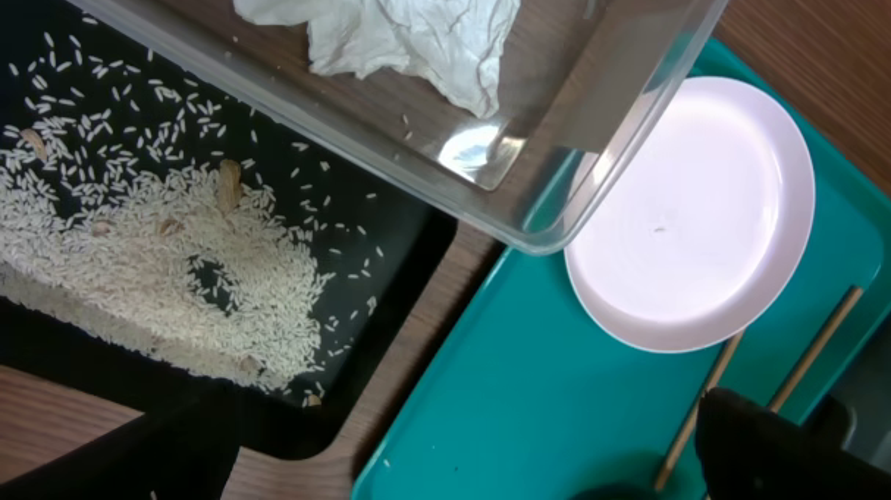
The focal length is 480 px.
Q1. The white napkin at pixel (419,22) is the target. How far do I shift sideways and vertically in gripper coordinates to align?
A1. Left: 0.028 metres and up: 0.064 metres

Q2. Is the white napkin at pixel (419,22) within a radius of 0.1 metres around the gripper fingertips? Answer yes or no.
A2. No

